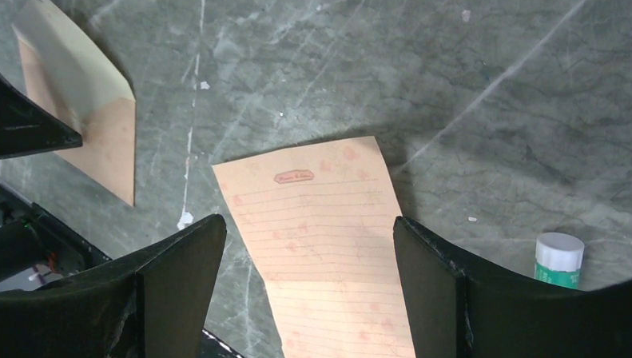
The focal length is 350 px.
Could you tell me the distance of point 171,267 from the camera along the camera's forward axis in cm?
9.8

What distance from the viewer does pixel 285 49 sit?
21.5 cm

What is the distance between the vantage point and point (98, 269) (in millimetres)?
92

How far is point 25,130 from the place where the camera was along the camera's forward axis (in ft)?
1.00

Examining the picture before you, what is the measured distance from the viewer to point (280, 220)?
0.856 ft

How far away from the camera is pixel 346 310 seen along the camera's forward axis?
26.1cm

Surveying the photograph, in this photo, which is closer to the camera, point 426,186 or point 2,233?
point 426,186

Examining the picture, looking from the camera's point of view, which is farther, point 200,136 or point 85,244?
point 85,244

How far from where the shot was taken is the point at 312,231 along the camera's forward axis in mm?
251

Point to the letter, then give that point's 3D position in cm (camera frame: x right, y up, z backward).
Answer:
(322,252), at (0.5, -5.4, -25.4)

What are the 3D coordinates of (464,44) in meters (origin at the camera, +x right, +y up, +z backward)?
(0.074, 0.067, -0.170)

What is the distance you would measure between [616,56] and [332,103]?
0.449ft

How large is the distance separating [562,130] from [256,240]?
0.713ft

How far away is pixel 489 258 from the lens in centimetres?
20.1

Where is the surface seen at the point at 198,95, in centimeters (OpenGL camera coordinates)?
(-8.8, 6.3, -26.1)

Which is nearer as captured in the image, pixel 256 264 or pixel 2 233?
pixel 256 264

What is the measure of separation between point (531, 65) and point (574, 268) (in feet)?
0.33

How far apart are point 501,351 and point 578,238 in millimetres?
152
